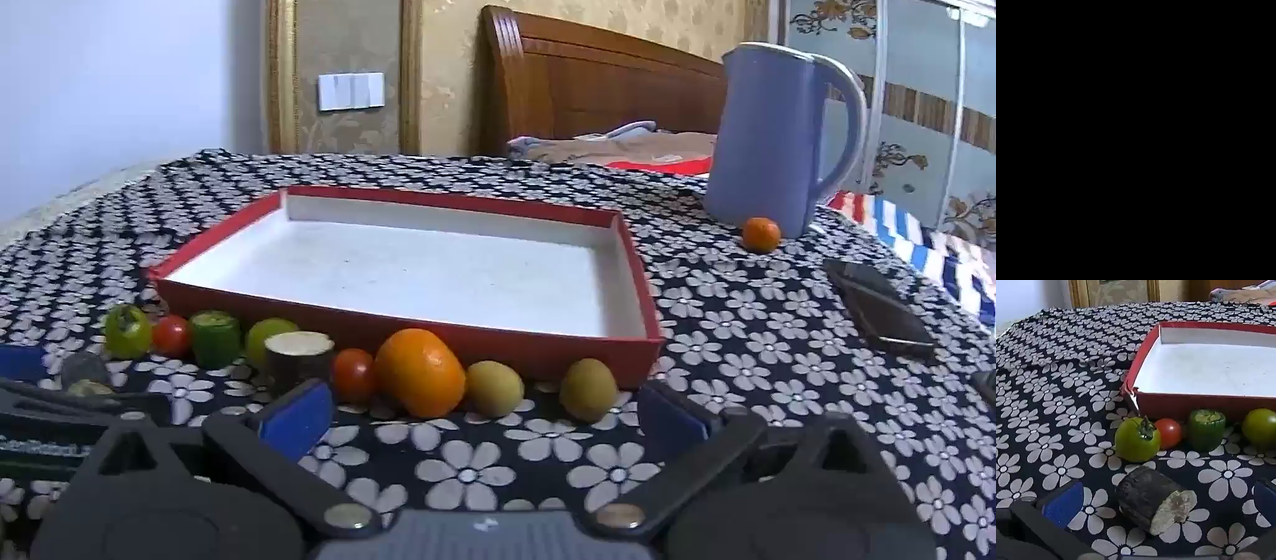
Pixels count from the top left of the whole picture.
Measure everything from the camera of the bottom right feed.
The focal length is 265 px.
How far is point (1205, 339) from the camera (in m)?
0.383
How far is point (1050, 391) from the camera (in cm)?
30.7
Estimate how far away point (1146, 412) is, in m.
0.237
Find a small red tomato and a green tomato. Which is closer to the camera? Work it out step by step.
Small red tomato: at (1168, 432), depth ≈ 21.4 cm
Green tomato: at (1137, 441), depth ≈ 18.6 cm
Comparison: 18.6 < 21.4
Closer to the camera: green tomato
